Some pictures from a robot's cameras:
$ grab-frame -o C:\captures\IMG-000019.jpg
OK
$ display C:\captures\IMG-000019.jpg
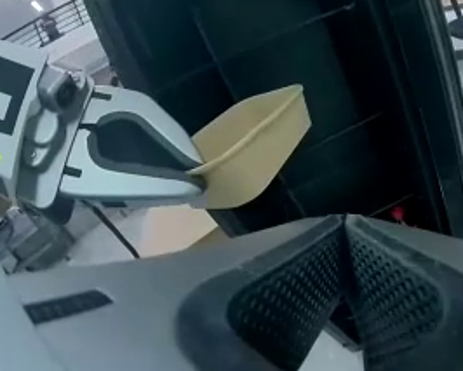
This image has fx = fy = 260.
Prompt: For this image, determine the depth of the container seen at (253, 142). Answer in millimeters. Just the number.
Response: 249

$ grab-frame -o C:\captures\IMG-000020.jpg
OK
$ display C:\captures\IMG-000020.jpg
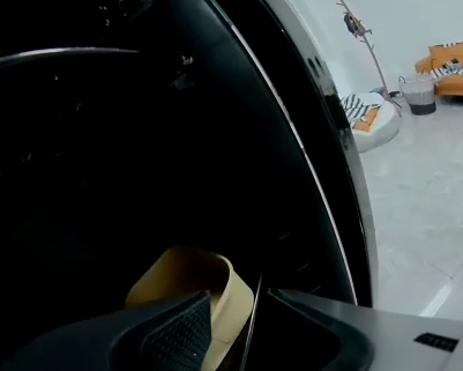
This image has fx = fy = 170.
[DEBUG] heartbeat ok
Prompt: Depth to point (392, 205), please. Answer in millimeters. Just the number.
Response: 804

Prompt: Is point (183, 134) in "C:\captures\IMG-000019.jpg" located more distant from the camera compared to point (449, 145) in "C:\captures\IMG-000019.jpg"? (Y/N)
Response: N

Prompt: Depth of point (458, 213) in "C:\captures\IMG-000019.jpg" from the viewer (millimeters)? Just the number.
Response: 356

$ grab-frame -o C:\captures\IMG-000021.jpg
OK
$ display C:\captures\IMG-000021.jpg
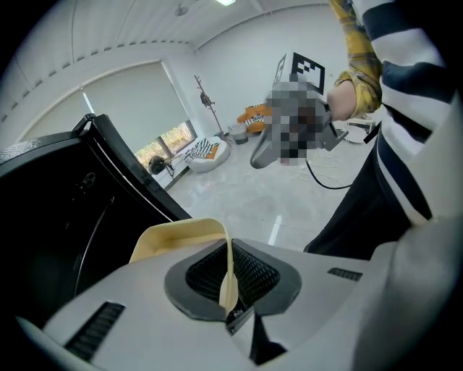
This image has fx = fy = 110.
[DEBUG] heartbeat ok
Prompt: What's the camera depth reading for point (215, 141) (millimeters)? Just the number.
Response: 2249

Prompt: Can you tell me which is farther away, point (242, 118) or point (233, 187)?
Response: point (242, 118)

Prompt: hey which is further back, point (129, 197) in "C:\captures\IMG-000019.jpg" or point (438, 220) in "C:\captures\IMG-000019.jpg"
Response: point (438, 220) in "C:\captures\IMG-000019.jpg"

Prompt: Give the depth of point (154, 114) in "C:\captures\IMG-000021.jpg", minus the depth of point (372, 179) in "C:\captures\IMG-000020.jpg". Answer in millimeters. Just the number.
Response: 617

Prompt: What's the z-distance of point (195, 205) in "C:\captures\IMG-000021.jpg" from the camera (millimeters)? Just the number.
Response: 1439

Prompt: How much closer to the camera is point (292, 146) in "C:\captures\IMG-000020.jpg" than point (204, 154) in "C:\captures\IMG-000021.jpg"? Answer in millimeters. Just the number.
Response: 1854

